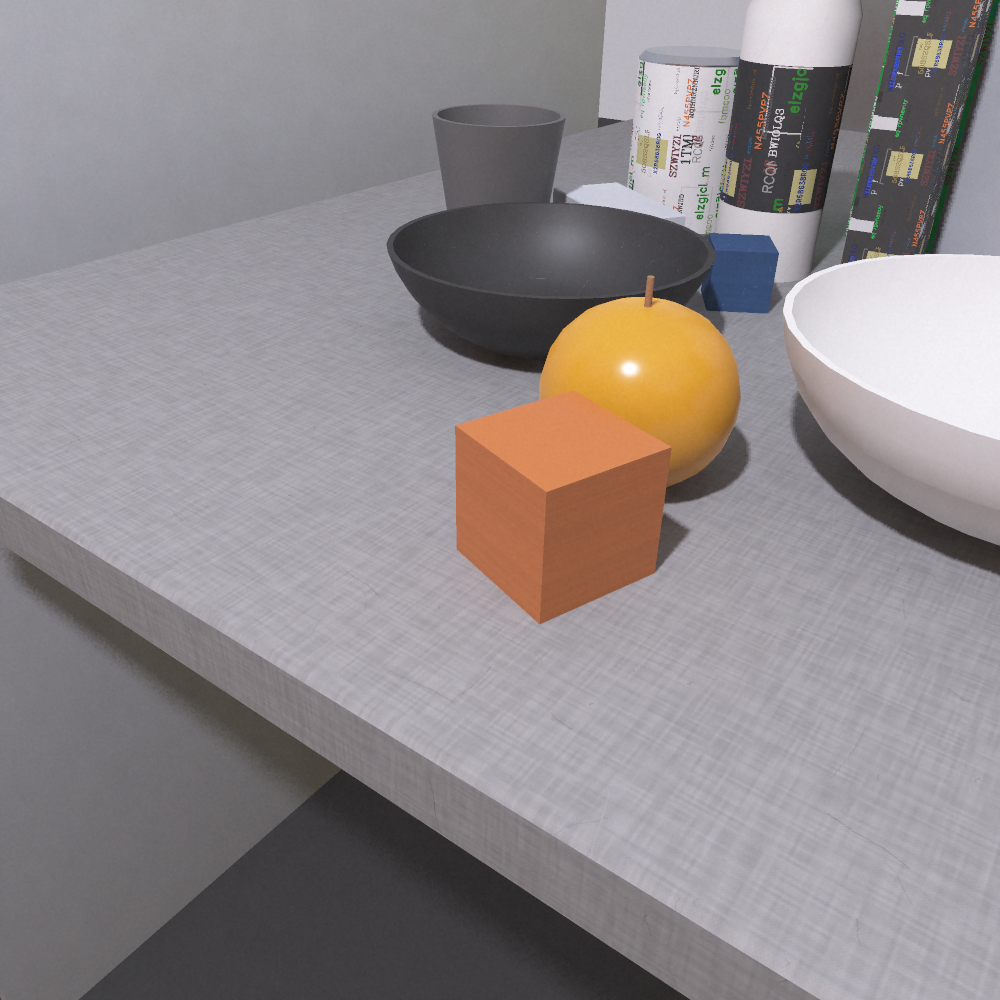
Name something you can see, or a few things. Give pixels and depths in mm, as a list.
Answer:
- cup (497, 153): 503 mm
- bowl (540, 267): 495 mm

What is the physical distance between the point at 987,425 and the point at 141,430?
342 millimetres

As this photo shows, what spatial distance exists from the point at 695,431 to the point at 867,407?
0.053 meters

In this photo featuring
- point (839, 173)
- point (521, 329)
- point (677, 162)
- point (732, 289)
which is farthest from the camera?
point (839, 173)

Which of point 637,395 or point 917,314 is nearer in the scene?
point 637,395

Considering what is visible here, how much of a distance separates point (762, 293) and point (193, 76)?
463 millimetres

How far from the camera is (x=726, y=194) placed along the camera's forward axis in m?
0.524

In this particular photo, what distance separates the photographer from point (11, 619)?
2.286ft

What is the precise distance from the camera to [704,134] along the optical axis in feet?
1.842

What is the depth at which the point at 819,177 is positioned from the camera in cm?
50.3

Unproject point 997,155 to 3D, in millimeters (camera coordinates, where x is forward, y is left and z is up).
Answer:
(485, -268, 186)

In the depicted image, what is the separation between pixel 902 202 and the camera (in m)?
0.467

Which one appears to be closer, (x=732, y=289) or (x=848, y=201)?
(x=732, y=289)

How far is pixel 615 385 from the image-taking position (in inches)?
11.37

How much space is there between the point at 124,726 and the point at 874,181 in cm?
74.8

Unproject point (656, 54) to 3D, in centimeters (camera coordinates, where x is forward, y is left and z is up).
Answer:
(55.5, -9.7, 27.5)

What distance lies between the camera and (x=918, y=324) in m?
0.384

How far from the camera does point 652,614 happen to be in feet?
0.880
